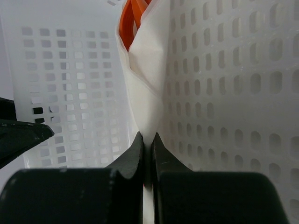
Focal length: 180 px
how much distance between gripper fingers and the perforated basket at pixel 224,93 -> Approx. 6 centimeters
